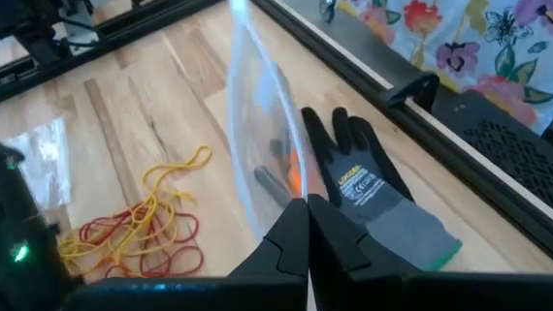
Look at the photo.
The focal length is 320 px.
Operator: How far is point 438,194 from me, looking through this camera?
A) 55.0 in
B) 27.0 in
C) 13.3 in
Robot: C) 13.3 in
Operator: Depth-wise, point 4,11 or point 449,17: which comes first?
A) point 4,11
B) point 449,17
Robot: A) point 4,11
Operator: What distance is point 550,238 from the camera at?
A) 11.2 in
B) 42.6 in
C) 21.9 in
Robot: A) 11.2 in
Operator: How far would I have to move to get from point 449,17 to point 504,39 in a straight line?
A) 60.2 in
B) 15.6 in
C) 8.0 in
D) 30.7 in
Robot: C) 8.0 in
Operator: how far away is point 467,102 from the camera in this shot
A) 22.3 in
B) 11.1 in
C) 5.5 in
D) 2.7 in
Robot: A) 22.3 in
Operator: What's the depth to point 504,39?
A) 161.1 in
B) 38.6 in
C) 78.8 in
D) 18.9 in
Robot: B) 38.6 in
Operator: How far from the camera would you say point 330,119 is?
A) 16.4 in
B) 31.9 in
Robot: A) 16.4 in
